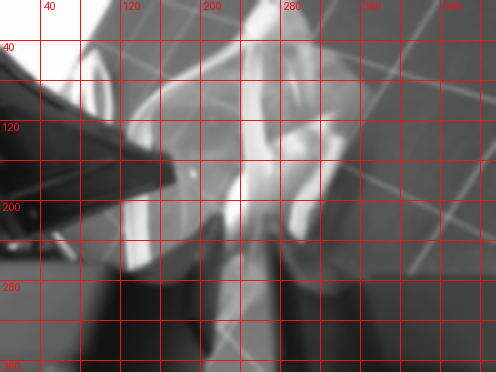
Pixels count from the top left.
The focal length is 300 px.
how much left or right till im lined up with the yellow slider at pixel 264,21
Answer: Around 1.0 cm to the right.
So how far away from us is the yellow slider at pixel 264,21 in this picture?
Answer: Somewhere near 14.7 cm.
